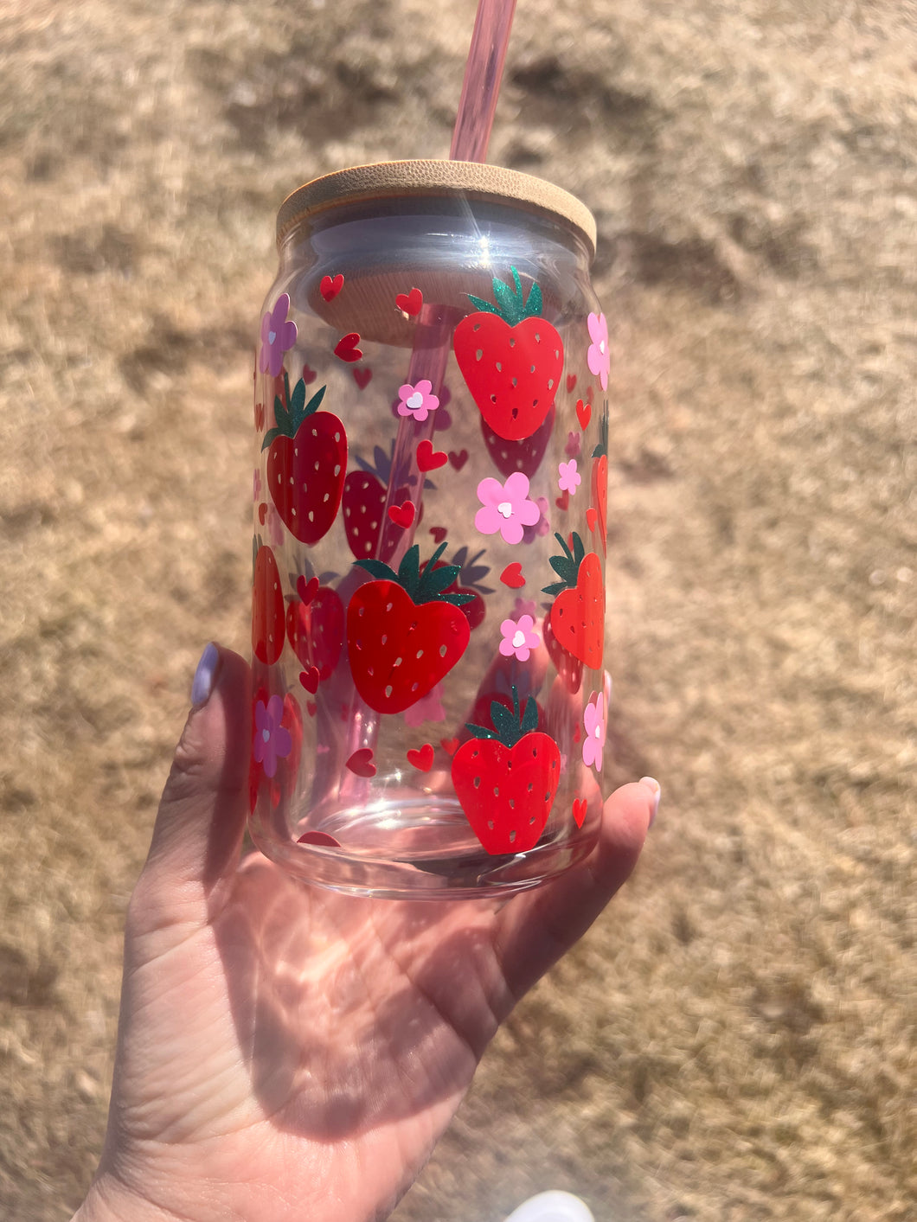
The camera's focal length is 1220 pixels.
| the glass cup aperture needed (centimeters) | 7.2 |
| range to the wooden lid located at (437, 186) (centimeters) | 23.8 |
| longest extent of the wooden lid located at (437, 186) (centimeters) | 6.0 |
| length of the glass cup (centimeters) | 15.2 |
